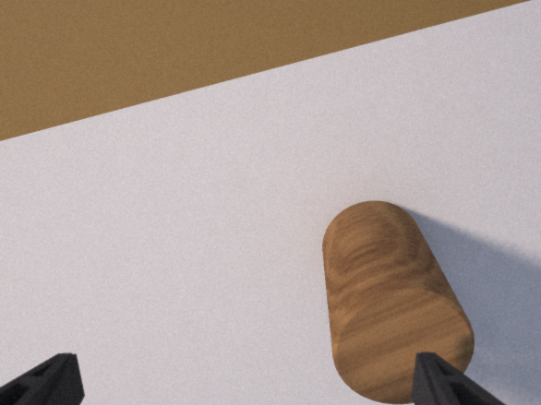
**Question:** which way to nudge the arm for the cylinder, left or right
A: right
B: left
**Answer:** A

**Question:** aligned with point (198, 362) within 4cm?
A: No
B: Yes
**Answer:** A

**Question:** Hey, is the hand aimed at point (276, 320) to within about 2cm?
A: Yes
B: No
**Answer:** B

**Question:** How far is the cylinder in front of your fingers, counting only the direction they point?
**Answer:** 1.6cm

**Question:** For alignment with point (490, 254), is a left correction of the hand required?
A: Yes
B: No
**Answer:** B

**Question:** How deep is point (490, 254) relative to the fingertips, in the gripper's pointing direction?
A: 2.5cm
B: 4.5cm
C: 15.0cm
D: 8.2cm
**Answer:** D

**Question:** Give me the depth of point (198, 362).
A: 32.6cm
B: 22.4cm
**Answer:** B

